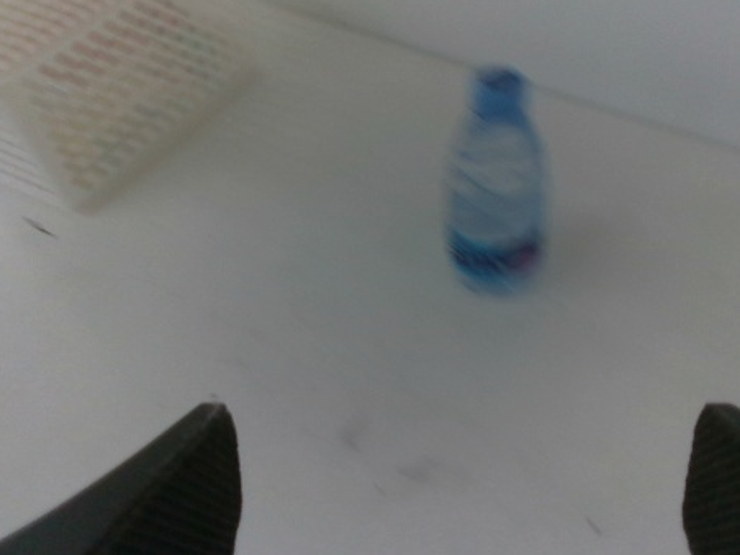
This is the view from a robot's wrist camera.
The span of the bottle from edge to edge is 62 mm.
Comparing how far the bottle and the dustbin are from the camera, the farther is the dustbin.
